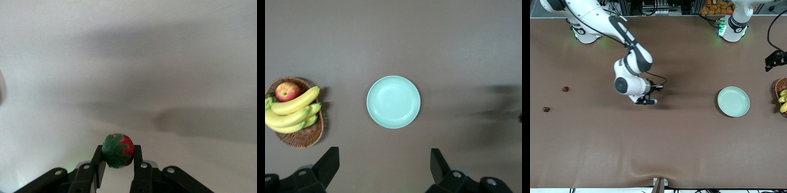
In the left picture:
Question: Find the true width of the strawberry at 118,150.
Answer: ~3.0 centimeters.

